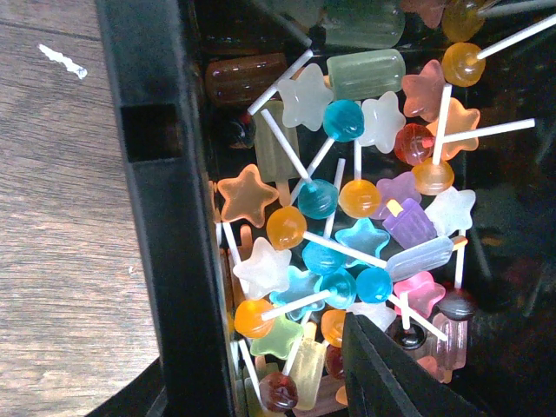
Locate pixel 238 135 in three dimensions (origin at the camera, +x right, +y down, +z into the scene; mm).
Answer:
(-14, -24, 110)

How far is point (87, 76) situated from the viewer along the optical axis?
10.9 centimetres

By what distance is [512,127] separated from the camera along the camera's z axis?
0.114 metres

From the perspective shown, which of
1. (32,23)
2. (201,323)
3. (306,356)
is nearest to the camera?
(201,323)

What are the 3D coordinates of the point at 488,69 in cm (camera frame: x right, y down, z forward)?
(7.5, -5.1, 12.1)

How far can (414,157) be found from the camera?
123mm

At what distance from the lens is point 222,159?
0.381ft

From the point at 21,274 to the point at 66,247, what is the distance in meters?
0.018

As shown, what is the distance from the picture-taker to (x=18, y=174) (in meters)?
0.111

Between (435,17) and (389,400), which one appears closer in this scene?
(389,400)

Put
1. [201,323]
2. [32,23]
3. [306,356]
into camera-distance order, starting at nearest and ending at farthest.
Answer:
[201,323]
[32,23]
[306,356]

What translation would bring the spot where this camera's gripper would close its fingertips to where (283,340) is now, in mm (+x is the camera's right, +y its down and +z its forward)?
(0, 14, 32)

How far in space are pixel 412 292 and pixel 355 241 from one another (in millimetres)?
32

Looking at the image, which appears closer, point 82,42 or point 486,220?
point 82,42

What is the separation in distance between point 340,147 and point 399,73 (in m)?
0.032

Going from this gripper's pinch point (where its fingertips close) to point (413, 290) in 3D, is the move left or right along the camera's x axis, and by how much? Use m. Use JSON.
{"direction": "right", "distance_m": 0.051}

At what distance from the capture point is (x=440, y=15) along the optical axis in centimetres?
11.1

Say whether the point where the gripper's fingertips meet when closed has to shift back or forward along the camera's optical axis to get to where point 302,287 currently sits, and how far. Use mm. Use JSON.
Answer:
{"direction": "forward", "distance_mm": 30}

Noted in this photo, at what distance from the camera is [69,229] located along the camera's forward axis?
0.118m

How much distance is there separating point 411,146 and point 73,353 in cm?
14.7

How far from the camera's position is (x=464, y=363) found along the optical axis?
0.489ft

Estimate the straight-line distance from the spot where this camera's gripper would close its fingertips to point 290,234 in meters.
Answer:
0.035

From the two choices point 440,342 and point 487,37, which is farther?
point 440,342

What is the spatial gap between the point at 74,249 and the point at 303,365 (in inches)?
3.71

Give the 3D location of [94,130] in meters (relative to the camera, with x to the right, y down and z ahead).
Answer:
(-0.063, -0.027, 0.113)

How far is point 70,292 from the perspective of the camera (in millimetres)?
122

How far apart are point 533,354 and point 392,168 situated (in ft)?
0.273
